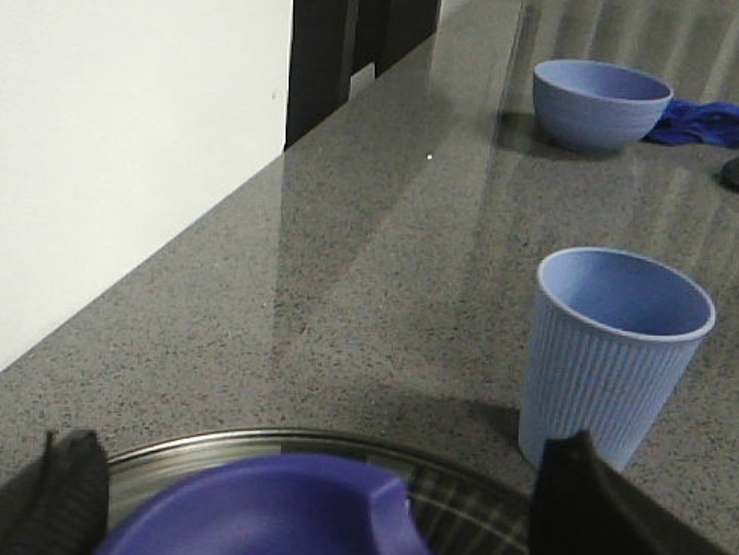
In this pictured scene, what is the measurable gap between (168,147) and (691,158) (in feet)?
1.96

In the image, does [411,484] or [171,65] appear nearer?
[411,484]

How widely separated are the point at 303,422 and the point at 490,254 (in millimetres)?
256

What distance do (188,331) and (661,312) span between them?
276 mm

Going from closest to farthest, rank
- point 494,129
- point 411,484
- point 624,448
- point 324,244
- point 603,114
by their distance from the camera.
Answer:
point 411,484 < point 624,448 < point 324,244 < point 603,114 < point 494,129

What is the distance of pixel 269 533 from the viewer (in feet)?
0.37

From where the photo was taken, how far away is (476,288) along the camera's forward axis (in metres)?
0.56

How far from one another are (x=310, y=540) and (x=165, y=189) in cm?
45.3

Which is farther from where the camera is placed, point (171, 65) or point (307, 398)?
point (171, 65)

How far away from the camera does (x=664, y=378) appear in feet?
1.17

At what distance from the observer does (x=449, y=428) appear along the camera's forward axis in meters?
0.43

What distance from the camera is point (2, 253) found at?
385mm

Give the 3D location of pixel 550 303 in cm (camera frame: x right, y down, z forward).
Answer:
(8.4, 1.2, 35.1)

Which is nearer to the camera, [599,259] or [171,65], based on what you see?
[599,259]

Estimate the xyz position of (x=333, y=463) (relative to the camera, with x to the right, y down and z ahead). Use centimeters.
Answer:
(-0.6, 3.0, 12.2)

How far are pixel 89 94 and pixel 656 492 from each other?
37.9 centimetres

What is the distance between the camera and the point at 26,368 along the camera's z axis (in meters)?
0.42

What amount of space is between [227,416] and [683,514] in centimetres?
24.4

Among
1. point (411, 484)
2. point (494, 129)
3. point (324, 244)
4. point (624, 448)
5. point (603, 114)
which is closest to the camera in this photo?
point (411, 484)

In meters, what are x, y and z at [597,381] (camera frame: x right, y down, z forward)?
(0.107, 0.049, 0.360)

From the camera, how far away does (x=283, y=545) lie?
0.11 metres

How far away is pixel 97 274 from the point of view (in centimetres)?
47.9

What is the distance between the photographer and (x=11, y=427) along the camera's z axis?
1.245 ft
